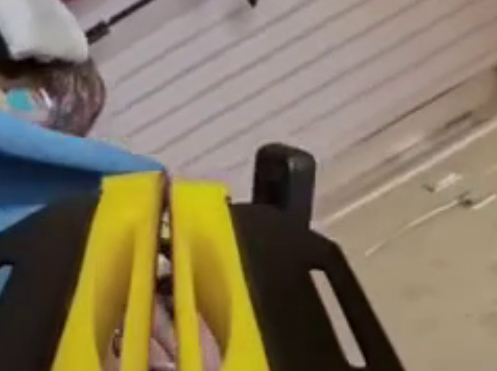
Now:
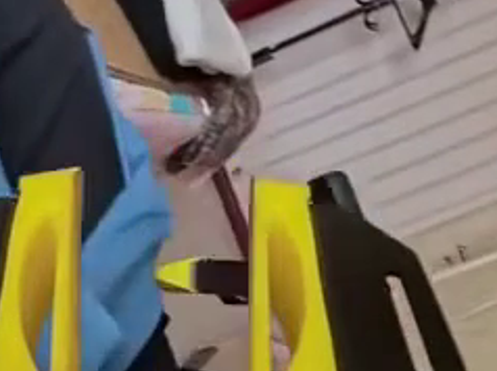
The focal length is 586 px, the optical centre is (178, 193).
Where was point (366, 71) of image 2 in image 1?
[202, 35]
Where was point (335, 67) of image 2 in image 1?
[170, 35]
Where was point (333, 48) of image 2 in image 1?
[166, 16]
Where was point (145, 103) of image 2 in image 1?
out of view
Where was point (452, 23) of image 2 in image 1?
out of view
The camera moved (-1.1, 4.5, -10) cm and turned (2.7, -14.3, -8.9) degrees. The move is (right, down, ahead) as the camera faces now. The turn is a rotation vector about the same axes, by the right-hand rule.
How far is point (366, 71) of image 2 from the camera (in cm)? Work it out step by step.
In image 1: (202, 35)
Lens distortion: too large to triangulate
Depth ≈ 363.5 cm
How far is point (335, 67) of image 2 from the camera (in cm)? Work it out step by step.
In image 1: (170, 35)
Lens distortion: too large to triangulate
Depth ≈ 370.2 cm
